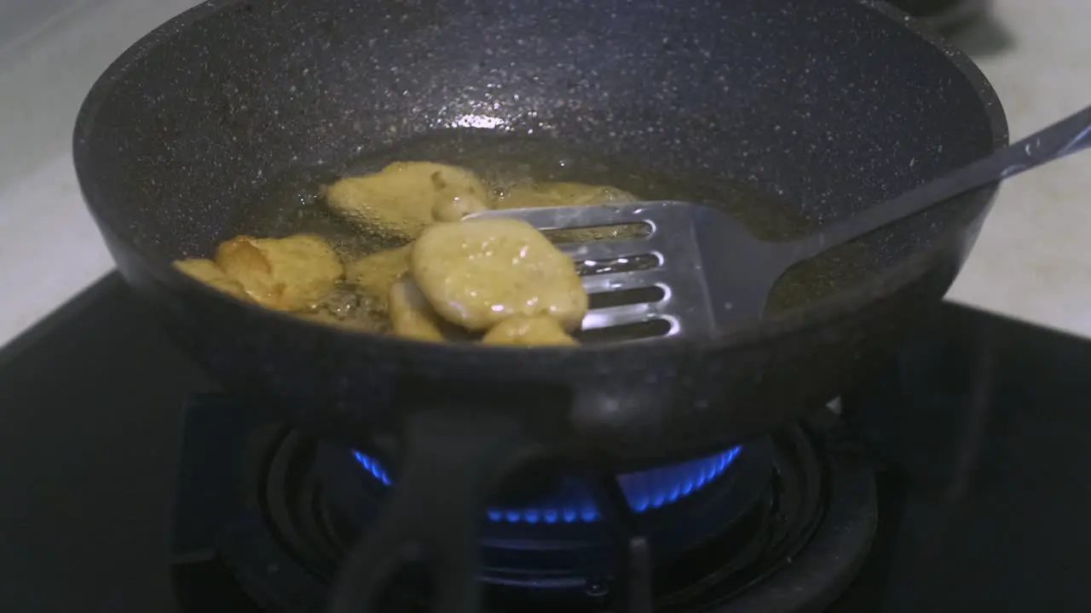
1. How much length does the blue flame have (cm)? Tell me briefly.
Around 10.4 centimetres, longest side.
2. Roughly how long would you say the battered nugget at (494, 274) is (cm)? Answer in a sentence.
I'd guess 5.2 centimetres.
